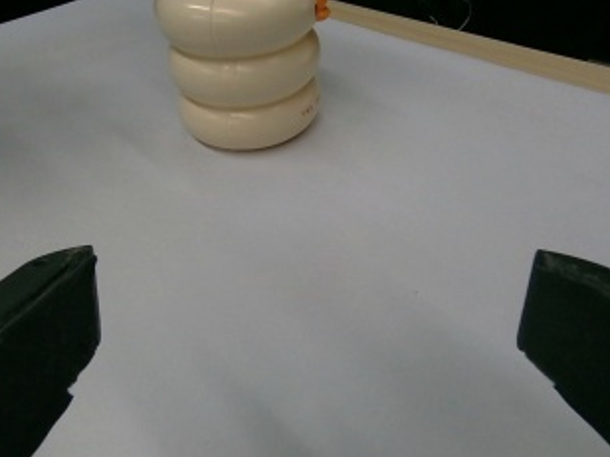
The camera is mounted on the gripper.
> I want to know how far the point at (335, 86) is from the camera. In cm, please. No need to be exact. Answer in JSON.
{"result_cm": 36}
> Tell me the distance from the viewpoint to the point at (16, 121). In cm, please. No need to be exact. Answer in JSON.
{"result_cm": 34}
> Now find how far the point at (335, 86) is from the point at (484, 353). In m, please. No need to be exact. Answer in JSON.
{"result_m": 0.25}
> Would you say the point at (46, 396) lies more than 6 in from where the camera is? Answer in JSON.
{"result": false}
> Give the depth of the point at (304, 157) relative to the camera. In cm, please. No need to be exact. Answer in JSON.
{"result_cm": 29}
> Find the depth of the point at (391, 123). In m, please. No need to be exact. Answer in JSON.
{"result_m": 0.31}
